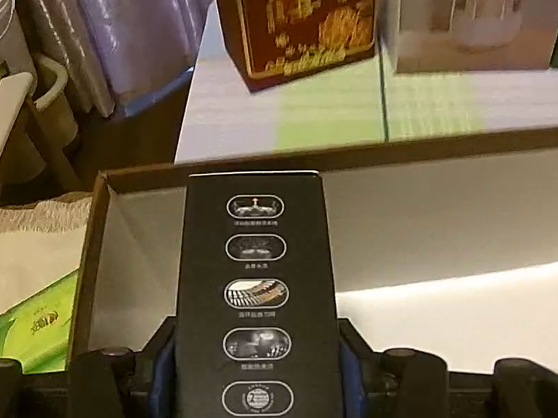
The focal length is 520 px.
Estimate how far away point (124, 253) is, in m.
0.207
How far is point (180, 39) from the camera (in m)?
1.453
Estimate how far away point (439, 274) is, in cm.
26.6
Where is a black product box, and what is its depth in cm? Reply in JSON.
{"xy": [258, 385], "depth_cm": 11.9}
